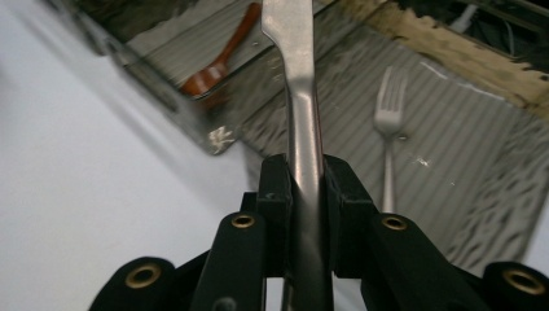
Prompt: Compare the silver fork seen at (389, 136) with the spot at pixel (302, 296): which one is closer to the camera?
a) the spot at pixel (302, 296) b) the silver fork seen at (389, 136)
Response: a

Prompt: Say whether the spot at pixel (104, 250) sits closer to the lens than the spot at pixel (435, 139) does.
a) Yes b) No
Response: a

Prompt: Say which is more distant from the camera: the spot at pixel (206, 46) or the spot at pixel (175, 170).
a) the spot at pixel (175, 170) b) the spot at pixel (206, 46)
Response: b

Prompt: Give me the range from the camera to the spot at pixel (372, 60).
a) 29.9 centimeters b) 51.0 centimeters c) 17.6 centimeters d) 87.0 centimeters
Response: a

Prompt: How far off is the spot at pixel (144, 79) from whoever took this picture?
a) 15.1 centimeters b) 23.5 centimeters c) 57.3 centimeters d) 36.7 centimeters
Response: b

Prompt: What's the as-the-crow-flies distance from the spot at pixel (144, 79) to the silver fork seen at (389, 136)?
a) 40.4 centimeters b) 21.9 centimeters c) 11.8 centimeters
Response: b

